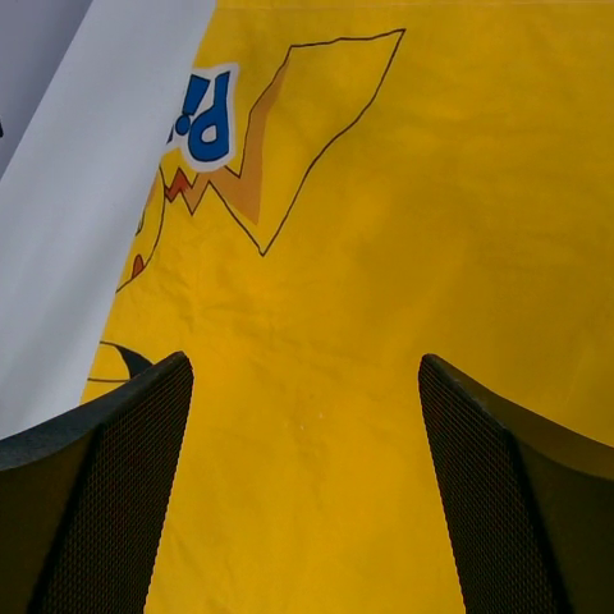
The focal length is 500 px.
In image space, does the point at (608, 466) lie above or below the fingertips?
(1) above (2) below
(2) below
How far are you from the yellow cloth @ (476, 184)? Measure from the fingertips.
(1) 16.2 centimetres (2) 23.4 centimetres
(1) 16.2 centimetres
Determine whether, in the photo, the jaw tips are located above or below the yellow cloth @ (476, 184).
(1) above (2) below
(2) below
